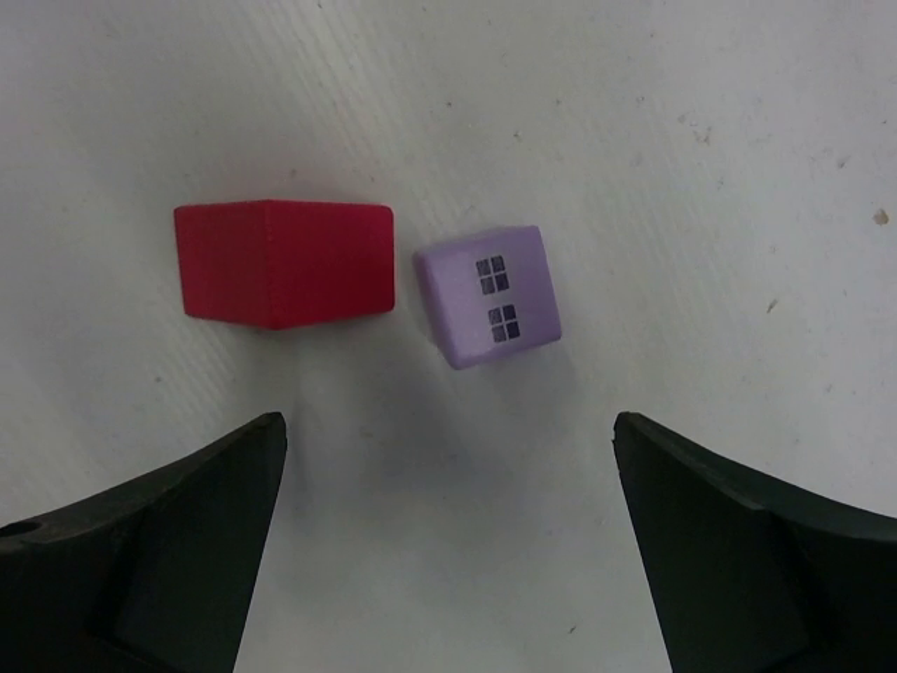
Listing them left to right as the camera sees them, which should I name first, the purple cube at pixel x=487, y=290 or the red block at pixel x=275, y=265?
The red block.
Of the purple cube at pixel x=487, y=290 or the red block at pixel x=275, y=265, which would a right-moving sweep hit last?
The purple cube.
